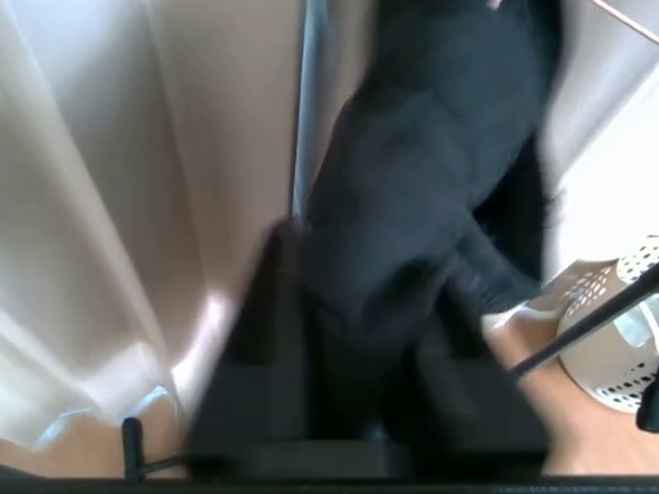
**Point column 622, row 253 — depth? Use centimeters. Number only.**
108.9

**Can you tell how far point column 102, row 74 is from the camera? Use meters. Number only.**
0.363

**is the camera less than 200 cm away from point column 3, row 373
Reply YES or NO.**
YES

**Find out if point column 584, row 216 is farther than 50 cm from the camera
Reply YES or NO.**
YES

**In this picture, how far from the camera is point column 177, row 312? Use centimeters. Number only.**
72.2

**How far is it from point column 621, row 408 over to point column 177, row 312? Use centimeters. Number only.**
113.8

